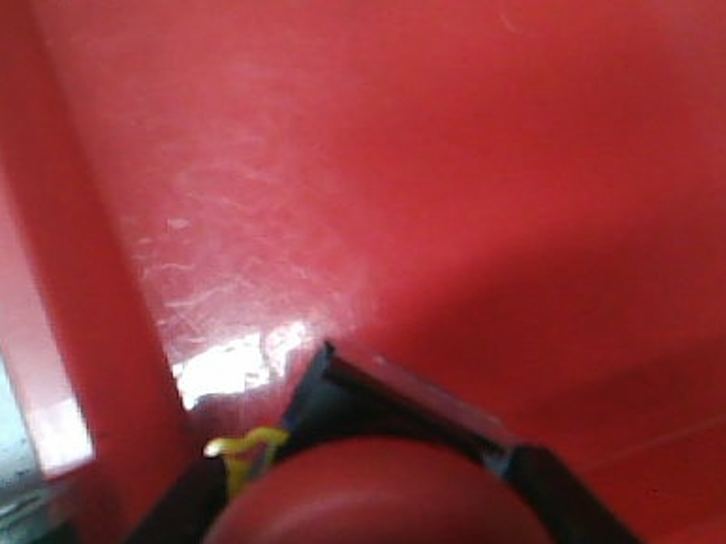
- sensor-to-point [623, 34] distance: 9 inches
- Euclidean distance point [493, 492] to point [576, 413]: 6 inches
- camera proximity point [493, 492] vs point [580, 377]: Point [493, 492]
